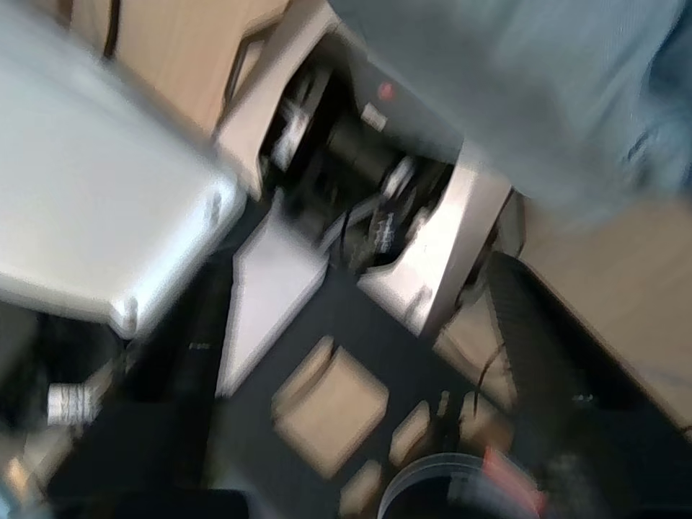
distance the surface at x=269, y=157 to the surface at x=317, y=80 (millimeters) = 181
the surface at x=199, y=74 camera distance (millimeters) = 1225
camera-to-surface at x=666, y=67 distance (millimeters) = 263
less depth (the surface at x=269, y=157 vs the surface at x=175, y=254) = surface at x=175, y=254
